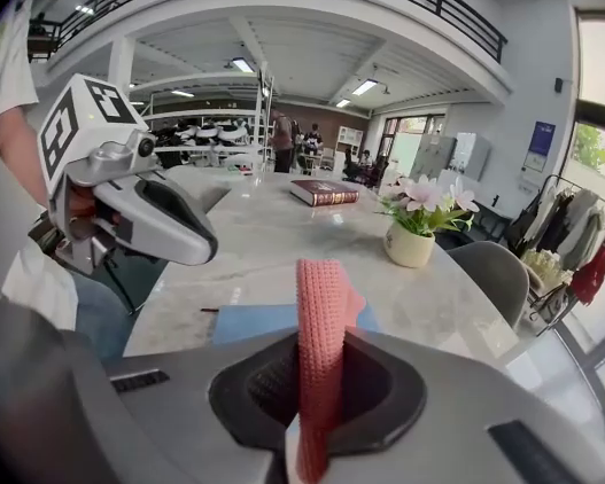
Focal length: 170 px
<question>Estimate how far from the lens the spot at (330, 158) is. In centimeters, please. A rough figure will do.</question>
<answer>549 cm, roughly.</answer>
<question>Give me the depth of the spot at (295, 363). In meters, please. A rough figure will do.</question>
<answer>0.08 m from the camera.</answer>
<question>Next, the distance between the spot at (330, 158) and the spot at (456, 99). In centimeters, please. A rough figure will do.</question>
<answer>I get 407 cm.</answer>
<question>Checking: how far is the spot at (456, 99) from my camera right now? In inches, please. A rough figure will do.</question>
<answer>Roughly 75 in from the viewpoint.</answer>
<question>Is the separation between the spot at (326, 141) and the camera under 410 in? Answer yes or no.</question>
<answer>yes</answer>
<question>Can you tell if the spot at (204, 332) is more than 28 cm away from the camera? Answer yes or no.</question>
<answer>no</answer>
